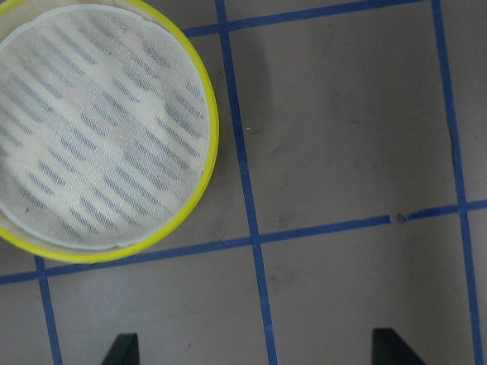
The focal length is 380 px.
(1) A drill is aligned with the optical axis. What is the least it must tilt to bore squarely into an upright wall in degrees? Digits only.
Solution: 87
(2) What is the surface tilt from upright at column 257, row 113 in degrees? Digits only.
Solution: 90
